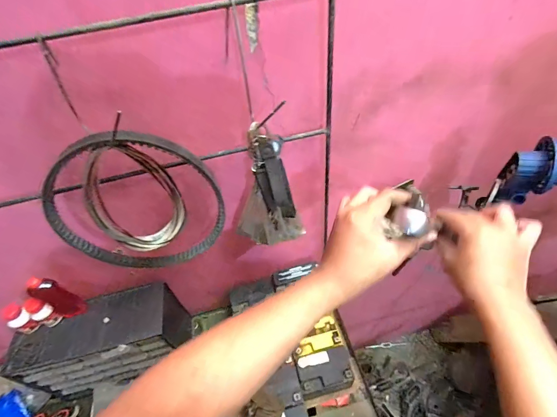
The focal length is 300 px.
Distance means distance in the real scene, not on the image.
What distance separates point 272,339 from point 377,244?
14.6cm

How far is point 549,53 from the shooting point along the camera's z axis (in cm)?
50.5

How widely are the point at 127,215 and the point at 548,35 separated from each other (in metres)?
0.756

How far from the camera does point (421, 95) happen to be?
0.519m

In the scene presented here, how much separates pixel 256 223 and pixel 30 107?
1.222 feet

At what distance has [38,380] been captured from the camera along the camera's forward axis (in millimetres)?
598

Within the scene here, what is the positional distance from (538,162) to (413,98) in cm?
20.7

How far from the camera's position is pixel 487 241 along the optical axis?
1.157 feet

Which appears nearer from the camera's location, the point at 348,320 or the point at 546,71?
the point at 546,71

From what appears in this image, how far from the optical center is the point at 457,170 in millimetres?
660

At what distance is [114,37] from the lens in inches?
13.73

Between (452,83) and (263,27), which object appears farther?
(452,83)

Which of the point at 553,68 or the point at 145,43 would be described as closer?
the point at 145,43

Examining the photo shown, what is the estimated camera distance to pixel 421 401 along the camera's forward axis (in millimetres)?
1184

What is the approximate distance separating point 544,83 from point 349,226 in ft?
1.723

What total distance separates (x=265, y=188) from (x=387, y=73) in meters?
0.267

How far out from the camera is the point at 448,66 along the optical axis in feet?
1.600

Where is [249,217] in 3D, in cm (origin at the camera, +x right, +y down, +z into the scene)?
(-5.0, 1.5, 52.1)

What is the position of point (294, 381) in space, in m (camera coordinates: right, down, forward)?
(0.031, 0.342, 0.600)

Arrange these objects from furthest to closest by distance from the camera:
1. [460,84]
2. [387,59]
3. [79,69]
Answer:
[460,84] → [387,59] → [79,69]

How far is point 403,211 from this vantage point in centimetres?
31.7

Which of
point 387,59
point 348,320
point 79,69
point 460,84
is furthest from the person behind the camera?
point 348,320

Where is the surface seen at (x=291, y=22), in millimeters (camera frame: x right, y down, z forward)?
(16, -232, 378)
